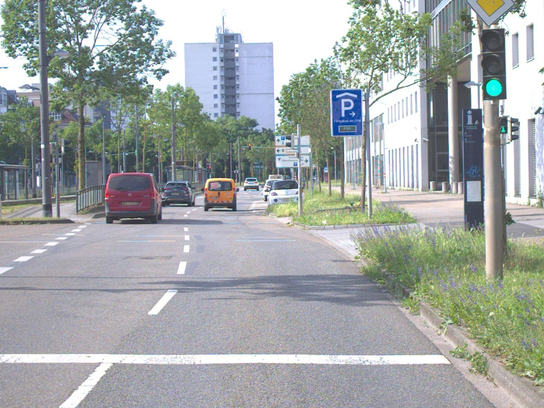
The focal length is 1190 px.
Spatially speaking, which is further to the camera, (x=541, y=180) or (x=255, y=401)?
(x=541, y=180)

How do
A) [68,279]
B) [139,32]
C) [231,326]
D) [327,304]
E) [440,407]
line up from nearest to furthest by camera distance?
1. [440,407]
2. [231,326]
3. [327,304]
4. [68,279]
5. [139,32]

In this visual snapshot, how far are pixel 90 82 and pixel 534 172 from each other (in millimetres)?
19049

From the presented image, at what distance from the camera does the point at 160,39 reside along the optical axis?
2162 inches

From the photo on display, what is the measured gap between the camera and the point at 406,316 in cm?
1350

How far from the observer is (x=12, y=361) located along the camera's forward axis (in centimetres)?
1002

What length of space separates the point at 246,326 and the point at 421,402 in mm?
4379

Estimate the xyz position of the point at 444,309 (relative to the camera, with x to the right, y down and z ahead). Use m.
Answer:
(1.86, 1.12, 12.74)

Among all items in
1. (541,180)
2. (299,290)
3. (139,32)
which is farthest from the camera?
(139,32)

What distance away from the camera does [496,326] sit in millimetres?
10281

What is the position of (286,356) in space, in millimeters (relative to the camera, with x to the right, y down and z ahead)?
(124, 1325, 10381)

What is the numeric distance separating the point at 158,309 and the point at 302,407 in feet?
20.2

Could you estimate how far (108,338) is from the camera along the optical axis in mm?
11401

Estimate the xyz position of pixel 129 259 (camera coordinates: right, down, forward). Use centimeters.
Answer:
(-275, 107, 2301)

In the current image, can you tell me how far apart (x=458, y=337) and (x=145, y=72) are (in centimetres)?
4817

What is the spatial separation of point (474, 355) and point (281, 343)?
2.10 m

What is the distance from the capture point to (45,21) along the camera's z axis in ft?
174

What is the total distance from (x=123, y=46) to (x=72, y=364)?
153 ft

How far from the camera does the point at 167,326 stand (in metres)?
12.5

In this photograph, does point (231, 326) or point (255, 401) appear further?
point (231, 326)

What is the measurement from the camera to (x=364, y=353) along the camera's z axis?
34.9 ft

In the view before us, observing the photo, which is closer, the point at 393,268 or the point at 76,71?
the point at 393,268

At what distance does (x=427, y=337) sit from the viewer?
38.1 ft
